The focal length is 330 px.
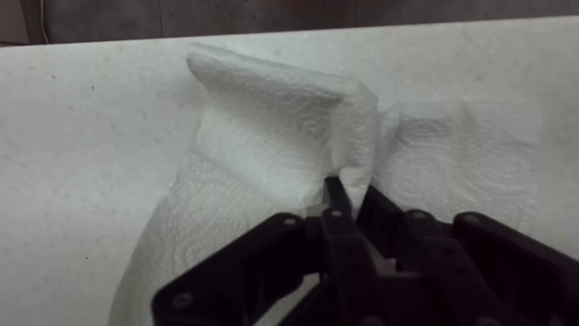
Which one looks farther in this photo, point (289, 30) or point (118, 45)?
point (289, 30)

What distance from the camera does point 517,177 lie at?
152 mm

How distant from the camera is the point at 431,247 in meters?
0.099

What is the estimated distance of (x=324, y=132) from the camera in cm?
15.2

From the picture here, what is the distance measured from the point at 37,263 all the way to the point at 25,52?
0.136 m

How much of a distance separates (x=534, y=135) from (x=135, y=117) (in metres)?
0.198

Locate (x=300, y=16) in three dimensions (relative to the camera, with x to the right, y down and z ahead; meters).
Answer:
(0.026, -0.431, 0.964)

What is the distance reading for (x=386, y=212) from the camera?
13.0 centimetres

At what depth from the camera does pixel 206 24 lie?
3.333 feet

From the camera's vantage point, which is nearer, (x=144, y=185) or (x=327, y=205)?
(x=327, y=205)

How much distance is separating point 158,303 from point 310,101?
3.84 inches

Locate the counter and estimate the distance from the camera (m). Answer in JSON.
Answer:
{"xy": [68, 172], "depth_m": 0.199}

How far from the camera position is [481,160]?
0.498 feet

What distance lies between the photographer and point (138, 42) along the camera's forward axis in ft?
0.559

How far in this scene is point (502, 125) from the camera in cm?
14.9

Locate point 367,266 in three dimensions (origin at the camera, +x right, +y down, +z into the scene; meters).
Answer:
(0.021, 0.028, 0.091)

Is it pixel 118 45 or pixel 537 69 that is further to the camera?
pixel 118 45

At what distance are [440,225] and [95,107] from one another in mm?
183
